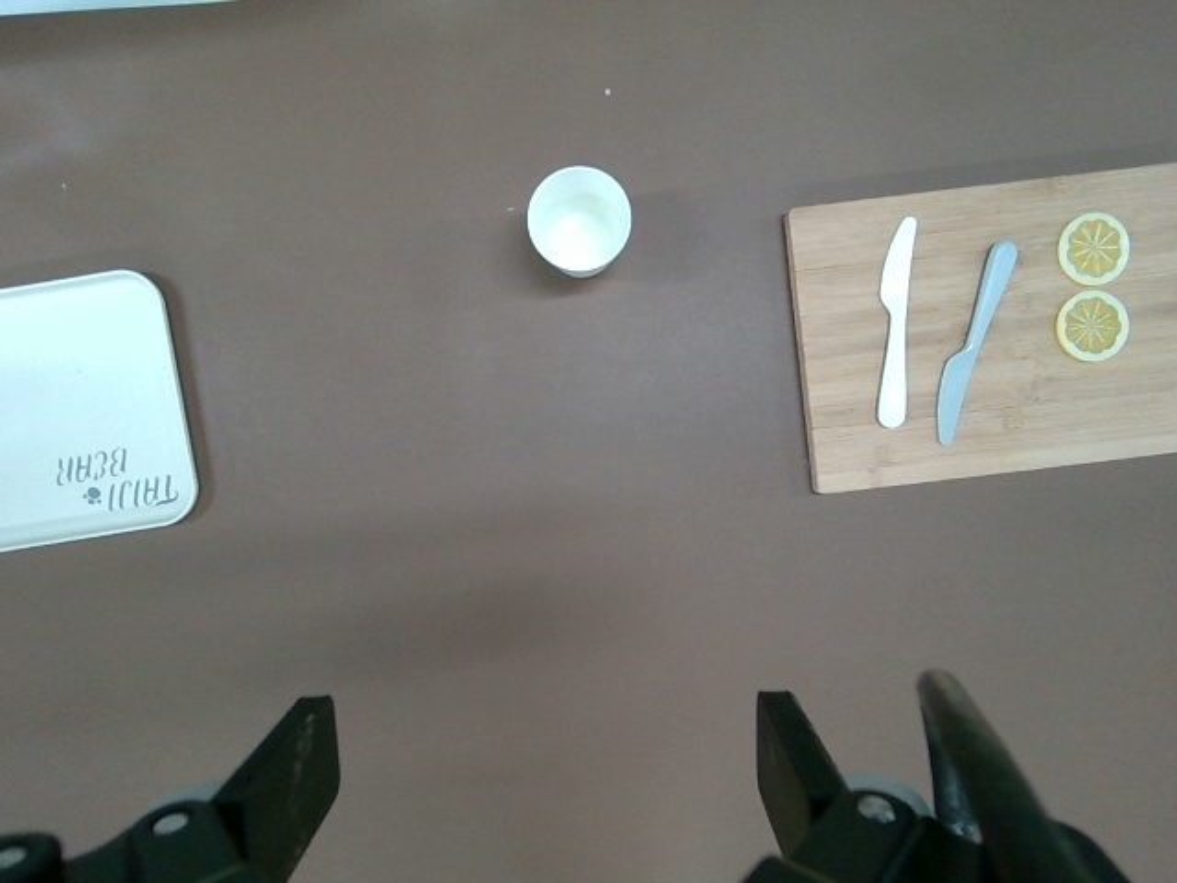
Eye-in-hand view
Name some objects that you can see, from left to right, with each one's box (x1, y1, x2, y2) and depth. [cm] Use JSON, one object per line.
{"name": "white tray", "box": [0, 270, 199, 552], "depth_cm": 60.9}
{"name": "white cup", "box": [528, 166, 631, 278], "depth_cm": 58.9}
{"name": "wooden cutting board", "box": [785, 164, 1177, 493], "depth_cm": 59.2}
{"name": "white knife", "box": [877, 217, 918, 429], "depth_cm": 58.7}
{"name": "white knife", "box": [938, 241, 1019, 445], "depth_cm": 58.2}
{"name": "yellow lemon slice", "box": [1056, 291, 1129, 362], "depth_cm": 58.8}
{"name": "yellow lemon slice", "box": [1057, 212, 1129, 285], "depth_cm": 58.5}

